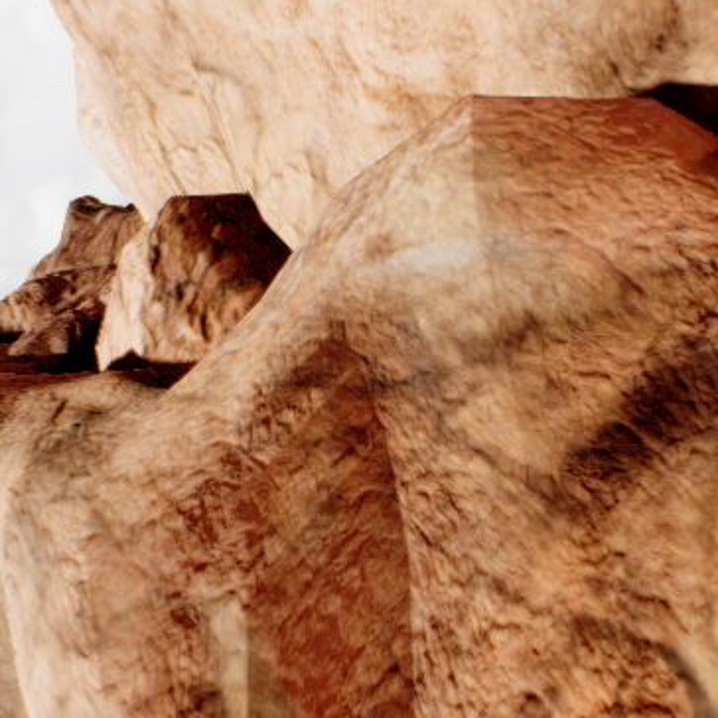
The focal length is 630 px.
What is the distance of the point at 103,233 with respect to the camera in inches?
1454

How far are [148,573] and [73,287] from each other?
3062 cm

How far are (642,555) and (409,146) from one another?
3.04 m

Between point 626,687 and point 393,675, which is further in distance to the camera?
point 393,675

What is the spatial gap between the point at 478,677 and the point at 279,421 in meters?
2.10

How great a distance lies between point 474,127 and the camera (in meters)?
4.05

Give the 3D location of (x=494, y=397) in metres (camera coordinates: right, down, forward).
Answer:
(0.86, 0.25, 3.94)

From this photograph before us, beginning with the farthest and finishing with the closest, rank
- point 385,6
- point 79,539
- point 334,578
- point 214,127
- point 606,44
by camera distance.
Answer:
point 214,127
point 385,6
point 606,44
point 79,539
point 334,578

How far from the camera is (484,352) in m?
3.97

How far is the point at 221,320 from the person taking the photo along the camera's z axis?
837 cm

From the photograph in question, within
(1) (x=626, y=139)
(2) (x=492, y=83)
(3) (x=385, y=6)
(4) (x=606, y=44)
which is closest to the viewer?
(1) (x=626, y=139)

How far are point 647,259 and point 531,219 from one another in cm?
72

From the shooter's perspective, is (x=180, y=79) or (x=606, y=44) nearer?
(x=606, y=44)

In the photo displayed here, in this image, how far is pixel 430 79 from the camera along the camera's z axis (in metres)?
6.03

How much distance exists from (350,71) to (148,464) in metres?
4.50

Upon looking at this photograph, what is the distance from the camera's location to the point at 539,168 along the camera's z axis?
12.5ft

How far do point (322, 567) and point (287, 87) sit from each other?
226 inches

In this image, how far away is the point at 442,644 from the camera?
3896mm

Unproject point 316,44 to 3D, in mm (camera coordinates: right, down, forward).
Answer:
(-435, -3417, 7097)

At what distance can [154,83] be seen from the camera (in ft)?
36.2

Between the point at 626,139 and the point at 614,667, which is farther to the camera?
the point at 626,139

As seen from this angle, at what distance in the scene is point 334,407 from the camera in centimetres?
439

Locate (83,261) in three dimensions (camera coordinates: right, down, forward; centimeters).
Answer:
(-1535, -539, 3682)
